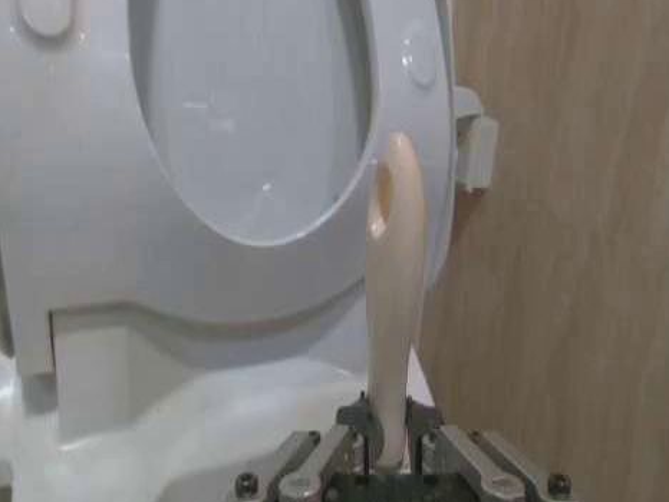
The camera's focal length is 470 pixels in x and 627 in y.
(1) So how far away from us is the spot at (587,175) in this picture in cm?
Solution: It's about 66.1 cm away.
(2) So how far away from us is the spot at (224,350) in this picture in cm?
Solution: It's about 44.5 cm away.
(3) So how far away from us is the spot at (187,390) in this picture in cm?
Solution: It's about 43.6 cm away.
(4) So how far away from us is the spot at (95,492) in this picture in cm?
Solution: It's about 37.4 cm away.
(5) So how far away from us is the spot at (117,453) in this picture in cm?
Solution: It's about 39.6 cm away.
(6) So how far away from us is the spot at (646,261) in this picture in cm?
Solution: It's about 58.7 cm away.
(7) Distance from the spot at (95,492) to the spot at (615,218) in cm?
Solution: Looks like 65.5 cm.
